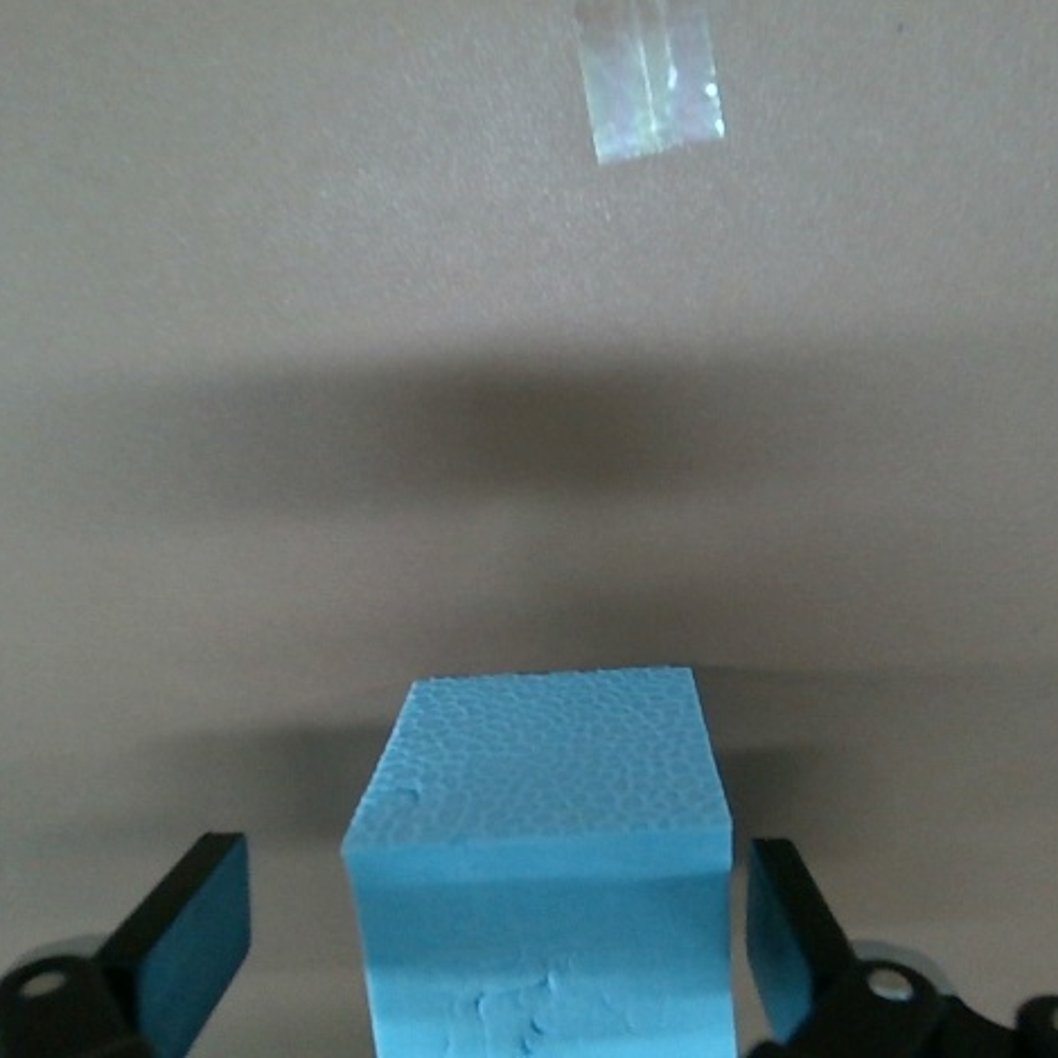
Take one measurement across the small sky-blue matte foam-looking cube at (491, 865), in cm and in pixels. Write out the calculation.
True size ≈ 5.5 cm
Edges: (348, 867), (729, 862)
Apparent size = sqrt((729 - 348)^2 + (867 - 862)^2) = 381 px
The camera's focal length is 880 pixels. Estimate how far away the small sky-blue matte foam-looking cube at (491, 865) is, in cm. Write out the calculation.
Depth = focal length * true size / apparent size = 880 * 5.5 / 381 = 12.7 cm
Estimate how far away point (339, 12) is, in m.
0.147
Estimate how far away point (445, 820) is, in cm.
13.1
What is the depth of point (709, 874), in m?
0.126
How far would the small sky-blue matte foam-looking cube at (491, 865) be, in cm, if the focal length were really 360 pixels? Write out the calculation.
Depth = focal length * true size / apparent size = 360 * 5.5 / 381 = 5.2 cm
